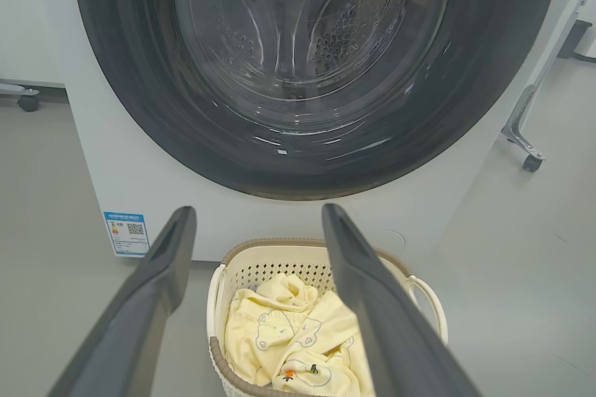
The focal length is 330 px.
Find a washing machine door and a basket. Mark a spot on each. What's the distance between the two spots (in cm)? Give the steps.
Washing machine door: at (127, 59), depth ≈ 35.0 cm
Basket: at (252, 253), depth ≈ 48.7 cm
Offset across the image ≈ 28.6 cm
Depth offset = 48.7 − 35.0 = 13.7 cm
Total distance = √(offset across the image² + depth offset²) = √(28.6² + 13.7²) = 31.7 cm
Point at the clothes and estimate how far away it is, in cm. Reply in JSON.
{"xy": [285, 329], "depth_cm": 45.2}
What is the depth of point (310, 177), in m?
0.427
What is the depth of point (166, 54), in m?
0.361
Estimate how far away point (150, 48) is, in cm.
35.2
